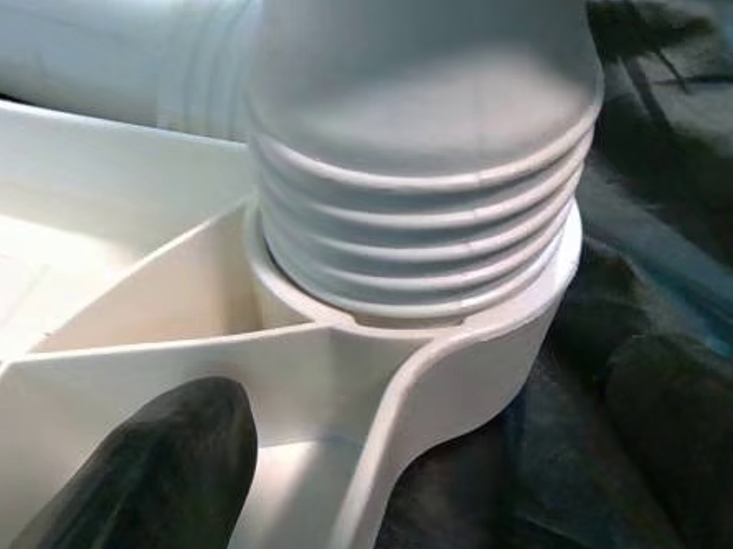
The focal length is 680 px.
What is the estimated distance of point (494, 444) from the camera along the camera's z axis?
0.133 meters

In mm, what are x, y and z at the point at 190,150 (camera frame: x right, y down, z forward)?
(-37, -26, 143)

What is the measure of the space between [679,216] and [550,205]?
102 mm

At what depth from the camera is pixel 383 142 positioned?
3.22 inches

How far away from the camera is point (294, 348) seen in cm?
10.5

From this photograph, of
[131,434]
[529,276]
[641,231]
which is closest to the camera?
[131,434]

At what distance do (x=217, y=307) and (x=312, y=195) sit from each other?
0.052 meters

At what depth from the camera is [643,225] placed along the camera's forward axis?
177mm

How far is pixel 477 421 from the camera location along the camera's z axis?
132 mm

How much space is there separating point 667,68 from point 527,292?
0.152 m

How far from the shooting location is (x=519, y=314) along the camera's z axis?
4.12 inches

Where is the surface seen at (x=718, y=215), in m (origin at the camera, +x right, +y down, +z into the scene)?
(0.094, -0.016, 0.177)

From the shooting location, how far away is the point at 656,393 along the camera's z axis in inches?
3.52

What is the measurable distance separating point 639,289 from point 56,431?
0.132 meters

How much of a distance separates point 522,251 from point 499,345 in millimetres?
17

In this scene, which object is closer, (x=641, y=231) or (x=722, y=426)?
(x=722, y=426)

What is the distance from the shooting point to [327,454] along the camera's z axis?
129 mm

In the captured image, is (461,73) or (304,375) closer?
(461,73)

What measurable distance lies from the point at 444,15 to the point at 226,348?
2.27 inches

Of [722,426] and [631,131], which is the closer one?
[722,426]

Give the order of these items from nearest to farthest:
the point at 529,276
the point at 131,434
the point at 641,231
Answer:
the point at 131,434 < the point at 529,276 < the point at 641,231

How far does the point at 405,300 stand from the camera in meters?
0.098

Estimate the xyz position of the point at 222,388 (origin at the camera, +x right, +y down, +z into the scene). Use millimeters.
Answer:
(-20, 16, 93)
